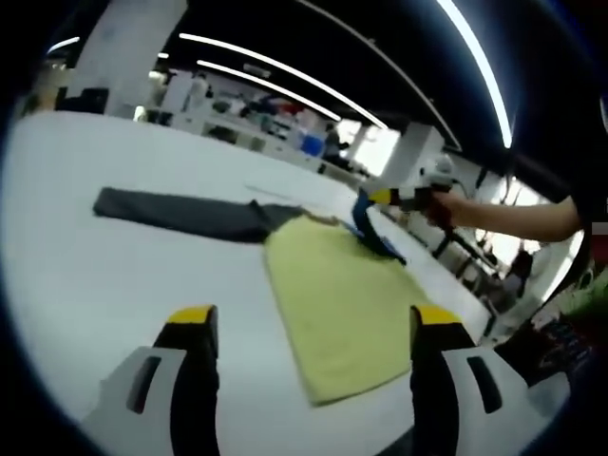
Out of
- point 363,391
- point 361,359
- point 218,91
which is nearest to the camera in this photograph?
point 363,391

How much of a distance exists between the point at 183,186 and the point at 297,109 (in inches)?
245.02

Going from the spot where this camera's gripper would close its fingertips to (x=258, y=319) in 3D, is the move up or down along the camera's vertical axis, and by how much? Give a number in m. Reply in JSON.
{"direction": "down", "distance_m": 0.048}

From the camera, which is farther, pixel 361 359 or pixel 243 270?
pixel 243 270

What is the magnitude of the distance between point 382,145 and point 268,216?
5.448 meters

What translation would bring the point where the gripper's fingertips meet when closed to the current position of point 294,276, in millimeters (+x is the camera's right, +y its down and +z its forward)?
(-22, 24, 147)

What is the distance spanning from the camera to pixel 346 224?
0.559 m

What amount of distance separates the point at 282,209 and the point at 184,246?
0.264 metres

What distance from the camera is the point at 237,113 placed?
16.348 ft

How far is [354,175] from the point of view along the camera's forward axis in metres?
2.823

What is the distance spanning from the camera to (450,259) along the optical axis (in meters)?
1.753

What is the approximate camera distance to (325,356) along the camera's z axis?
17.2 cm

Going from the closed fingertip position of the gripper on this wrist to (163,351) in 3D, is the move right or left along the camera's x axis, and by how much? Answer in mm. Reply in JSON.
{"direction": "left", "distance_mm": 58}

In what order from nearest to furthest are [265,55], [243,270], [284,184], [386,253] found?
[243,270], [386,253], [284,184], [265,55]

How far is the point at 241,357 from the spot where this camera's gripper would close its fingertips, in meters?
0.088

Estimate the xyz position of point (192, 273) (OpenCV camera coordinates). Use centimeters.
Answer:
(-13.3, 5.6, 19.1)

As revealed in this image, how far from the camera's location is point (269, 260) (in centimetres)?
27.7

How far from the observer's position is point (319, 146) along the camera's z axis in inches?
102.78

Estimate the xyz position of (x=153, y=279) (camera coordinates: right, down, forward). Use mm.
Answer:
(-161, 58, 152)

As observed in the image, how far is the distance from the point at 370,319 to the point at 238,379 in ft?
0.638

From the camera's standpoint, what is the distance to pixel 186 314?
0.080 metres

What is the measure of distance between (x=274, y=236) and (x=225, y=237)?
8.7 centimetres

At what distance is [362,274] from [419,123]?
4.787 meters

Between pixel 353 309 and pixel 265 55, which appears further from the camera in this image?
pixel 265 55

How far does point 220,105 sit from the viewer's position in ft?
15.291

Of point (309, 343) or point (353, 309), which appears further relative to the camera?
point (353, 309)

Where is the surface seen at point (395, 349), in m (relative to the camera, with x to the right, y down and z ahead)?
(0.110, 0.167, 0.212)
